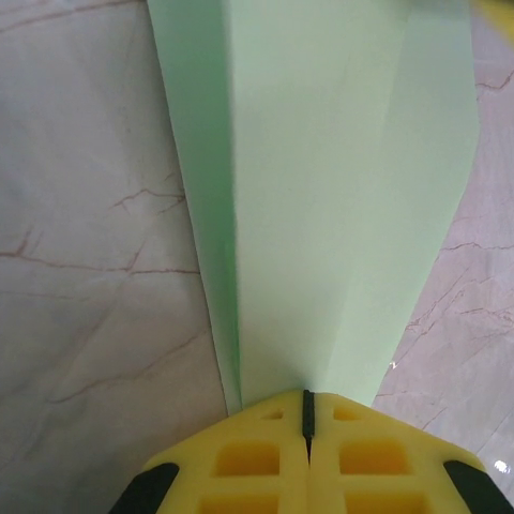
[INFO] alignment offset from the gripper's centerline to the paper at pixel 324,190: Right: 0.3 cm, up: 4.6 cm.
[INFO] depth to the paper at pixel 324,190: 8.9 cm.
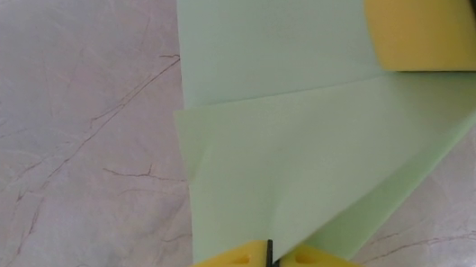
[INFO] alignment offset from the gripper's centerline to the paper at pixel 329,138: Right: 1.7 cm, up: 2.4 cm.
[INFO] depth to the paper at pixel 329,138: 10.2 cm.
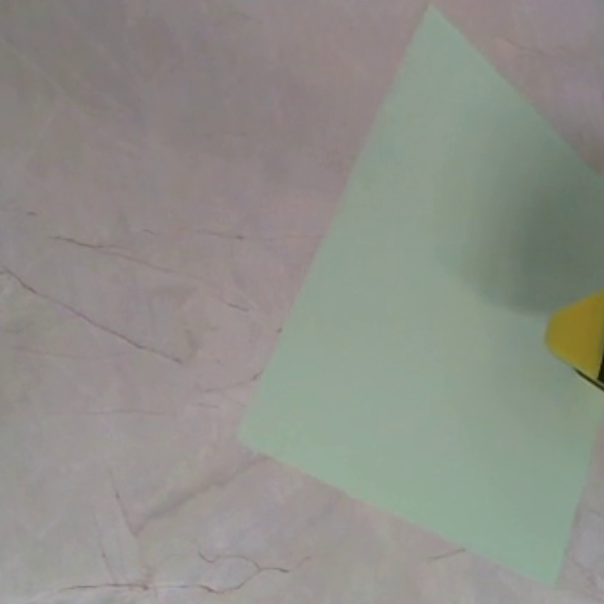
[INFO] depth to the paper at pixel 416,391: 28.1 cm.
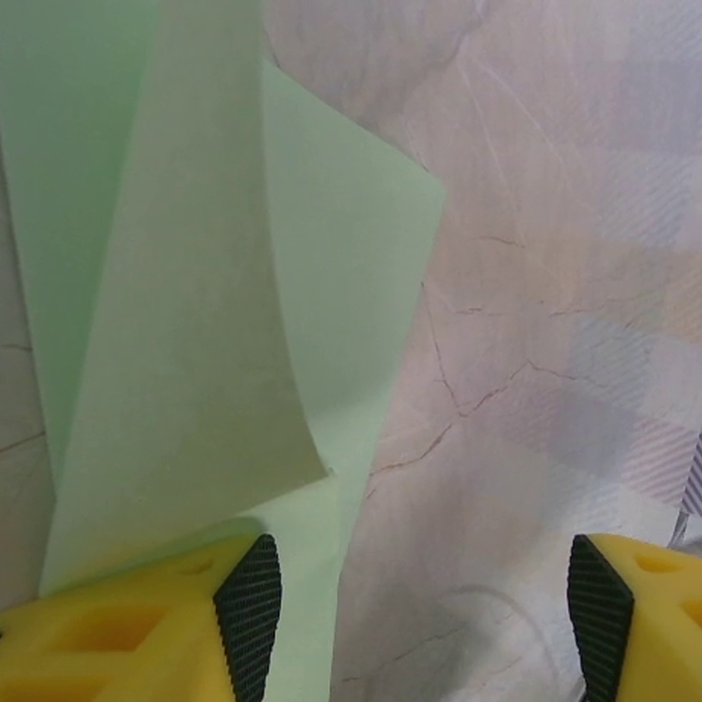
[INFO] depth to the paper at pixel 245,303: 8.3 cm.
